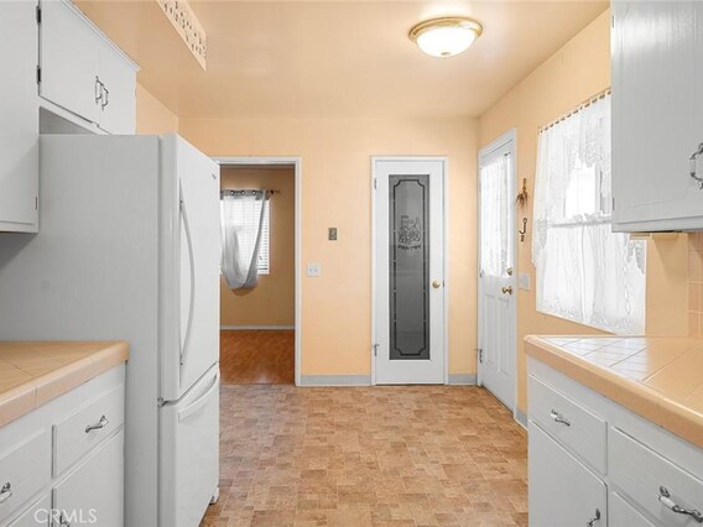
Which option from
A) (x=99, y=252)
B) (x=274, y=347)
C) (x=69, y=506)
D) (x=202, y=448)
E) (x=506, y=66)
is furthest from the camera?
(x=274, y=347)

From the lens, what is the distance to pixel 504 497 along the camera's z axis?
102 inches

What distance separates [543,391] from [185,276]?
1.39 metres

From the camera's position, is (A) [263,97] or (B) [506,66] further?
(A) [263,97]

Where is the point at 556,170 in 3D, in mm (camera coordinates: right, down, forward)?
(1263, -577, 3155)

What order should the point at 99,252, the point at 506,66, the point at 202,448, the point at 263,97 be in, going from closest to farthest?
the point at 99,252, the point at 202,448, the point at 506,66, the point at 263,97

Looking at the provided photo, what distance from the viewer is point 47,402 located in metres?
1.36

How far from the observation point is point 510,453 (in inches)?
126

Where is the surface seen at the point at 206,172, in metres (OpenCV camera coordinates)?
(-0.66, -0.41, 2.26)

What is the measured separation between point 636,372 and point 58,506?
1644mm

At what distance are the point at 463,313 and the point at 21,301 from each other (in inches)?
150

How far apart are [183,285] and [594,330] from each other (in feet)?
6.98

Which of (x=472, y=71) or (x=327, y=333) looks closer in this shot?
(x=472, y=71)

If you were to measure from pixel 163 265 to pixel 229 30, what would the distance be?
65.3 inches

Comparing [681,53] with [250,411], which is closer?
[681,53]

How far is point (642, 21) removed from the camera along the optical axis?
1.72m

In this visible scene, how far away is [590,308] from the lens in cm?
278

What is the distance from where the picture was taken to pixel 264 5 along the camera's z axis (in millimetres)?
2590

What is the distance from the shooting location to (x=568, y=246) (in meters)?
3.03

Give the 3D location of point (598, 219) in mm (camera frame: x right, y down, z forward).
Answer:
(1307, -233, 2715)

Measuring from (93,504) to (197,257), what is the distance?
967 millimetres

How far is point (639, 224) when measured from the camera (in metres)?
1.76

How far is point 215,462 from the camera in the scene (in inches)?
98.5
